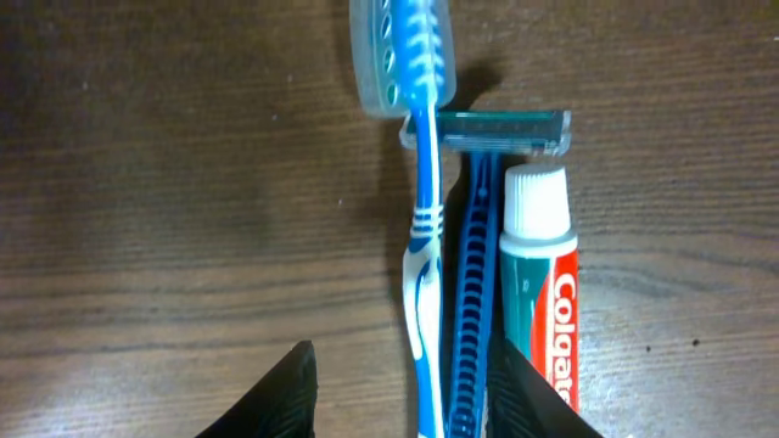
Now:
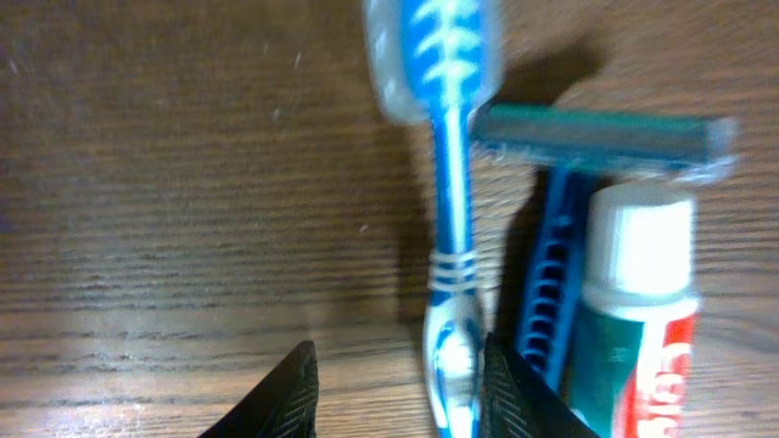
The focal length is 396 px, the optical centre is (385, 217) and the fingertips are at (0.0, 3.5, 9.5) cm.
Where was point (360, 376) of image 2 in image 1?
[343, 322]
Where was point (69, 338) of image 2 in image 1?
[112, 294]
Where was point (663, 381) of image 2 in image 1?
[558, 304]
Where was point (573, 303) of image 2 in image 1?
[494, 252]
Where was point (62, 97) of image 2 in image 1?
[119, 109]
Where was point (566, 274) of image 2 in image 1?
[487, 232]
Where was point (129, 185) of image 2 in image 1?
[164, 172]
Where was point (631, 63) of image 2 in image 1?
[524, 79]
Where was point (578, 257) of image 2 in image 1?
[494, 218]
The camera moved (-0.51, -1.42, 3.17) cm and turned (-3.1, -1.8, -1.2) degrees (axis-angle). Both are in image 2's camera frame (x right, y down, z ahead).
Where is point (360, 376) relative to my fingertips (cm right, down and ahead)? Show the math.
In image 1: (343, 322)
Lens distortion: small
Corrected for the turn = (343, 322) rotated by (3.1, 1.8, 1.2) degrees = (354, 298)
Shift in y = 298 − 376 = -78 px
Pixels from centre = 298 − 217 = 81 px
Depth = (focal length × move down − pixels from centre × move ahead) ÷ shift = (396 × (-1.42) − 81 × 3.17) ÷ (-78) = (-562.32 − 256.77) ÷ (-78) = -819.09 ÷ (-78) = 10.5 cm
Right of the camera = (x − centre x) × depth ÷ focal length = (360 − 385) × 10.5 ÷ 396 = -0.7 cm
Down from the camera = (y − centre y) × depth ÷ focal length = (376 − 217) × 10.5 ÷ 396 = 4.2 cm
From the fingertips = (right, down, depth) − fingertips = (-0.7, 4.2, 10.5) − (0.0, 3.5, 9.5) = (-0.7, 0.7, 1.0) cm
Would closing now pinch that exact spot? maybe
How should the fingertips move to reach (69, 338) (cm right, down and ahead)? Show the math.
In image 1: (112, 294)
Lens distortion: small
Corrected for the turn = (112, 294) rotated by (3.1, 1.8, 1.2) degrees = (131, 265)
Shift in y = 265 − 338 = -73 px
Pixels from centre = 265 − 217 = 48 px
Depth = (focal length × move down − pixels from centre × move ahead) ÷ shift = (396 × (-1.42) − 48 × 3.17) ÷ (-73) = (-562.32 − 152.16) ÷ (-73) = -714.48 ÷ (-73) = 9.8 cm
Right of the camera = (x − centre x) × depth ÷ focal length = (69 − 385) × 9.8 ÷ 396 = -7.8 cm
Down from the camera = (y − centre y) × depth ÷ focal length = (338 − 217) × 9.8 ÷ 396 = 3.0 cm
From the fingertips = (right, down, depth) − fingertips = (-7.8, 3.0, 9.8) − (0.0, 3.5, 9.5) = (-7.8, -0.5, 0.3) cm
Would closing now pinch that exact spot? no
